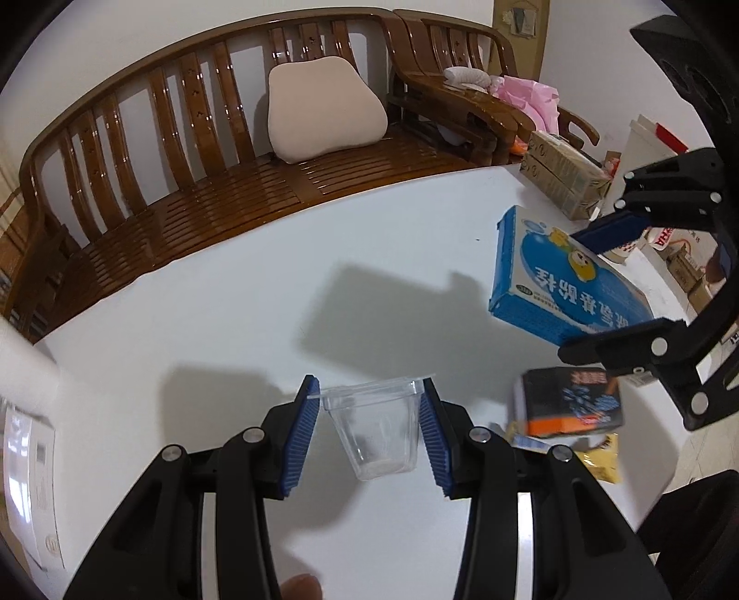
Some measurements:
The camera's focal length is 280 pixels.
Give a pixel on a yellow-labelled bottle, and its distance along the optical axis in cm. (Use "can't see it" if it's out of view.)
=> can't see it
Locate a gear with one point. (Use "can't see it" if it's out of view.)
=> can't see it
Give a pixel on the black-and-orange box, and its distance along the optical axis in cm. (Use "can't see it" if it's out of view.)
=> (x=571, y=399), 15.4 cm
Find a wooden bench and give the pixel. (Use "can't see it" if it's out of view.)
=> (x=208, y=185)
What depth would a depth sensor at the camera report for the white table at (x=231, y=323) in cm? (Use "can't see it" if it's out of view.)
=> Around 22.9 cm.
